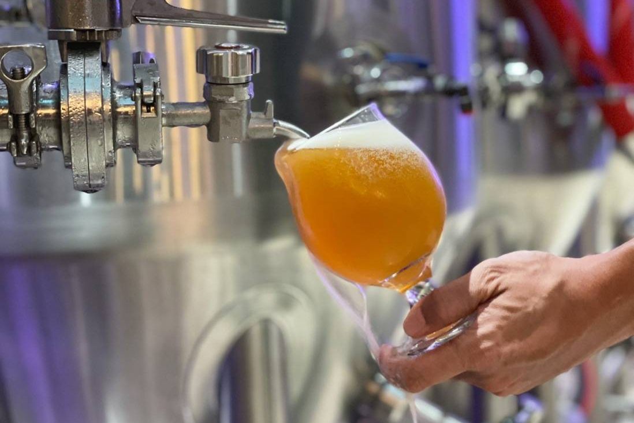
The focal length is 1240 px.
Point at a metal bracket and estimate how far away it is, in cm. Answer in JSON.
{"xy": [148, 110], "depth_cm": 78.3}
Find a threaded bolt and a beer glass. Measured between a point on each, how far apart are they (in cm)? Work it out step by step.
Threaded bolt: pixel (21, 117), depth: about 77.0 cm
Beer glass: pixel (368, 208), depth: about 81.6 cm
Difference across the image: about 22.5 cm
Depth difference = 81.6 - 77.0 = 4.6 cm
Distance = sqrt(difference across the image^2 + depth difference^2) = sqrt(22.5^2 + 4.6^2) = 23.0 cm
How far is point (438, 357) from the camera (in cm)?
81.5
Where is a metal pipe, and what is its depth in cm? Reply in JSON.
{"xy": [186, 114], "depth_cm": 80.6}
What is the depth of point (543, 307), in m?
0.838
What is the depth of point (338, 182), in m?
0.814
